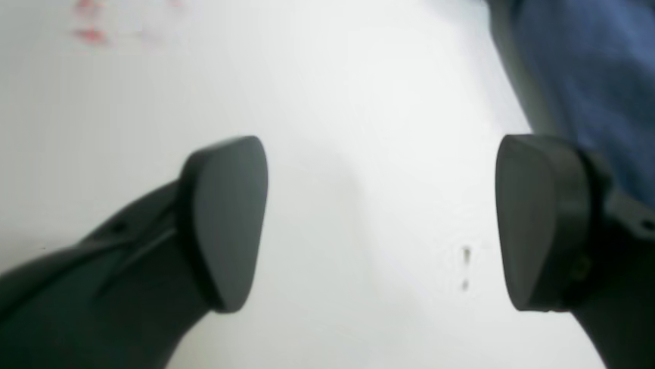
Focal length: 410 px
**Question:** Say the depth of the counter seen at (355, 62). Answer in millimeters. Just the number.
**Answer:** 294

**Question:** Quick one: depth of the spot at (153, 263)? Answer in millimeters. Just the number.
**Answer:** 79

**Question:** hey which is further back, the spot at (55, 229) or the spot at (101, 354)
**Answer:** spot at (55, 229)

**Question:** depth from camera for the spot at (120, 301)
Answer in millimeters. Just the number.
**Answer:** 73

